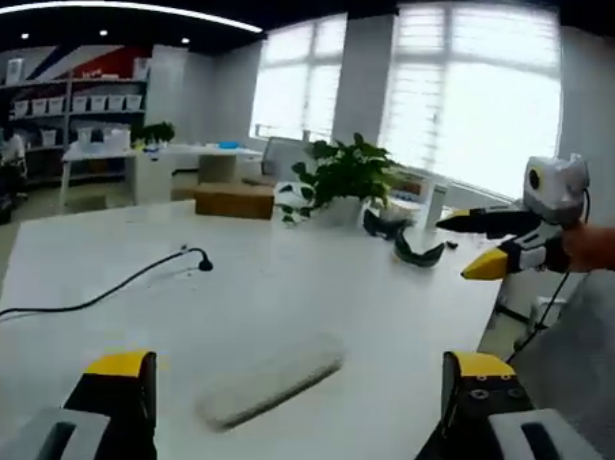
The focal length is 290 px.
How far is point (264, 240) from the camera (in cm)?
90.6
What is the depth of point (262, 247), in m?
0.85
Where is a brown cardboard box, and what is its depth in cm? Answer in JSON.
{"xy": [223, 200], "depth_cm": 105.1}
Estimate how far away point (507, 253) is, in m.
0.24
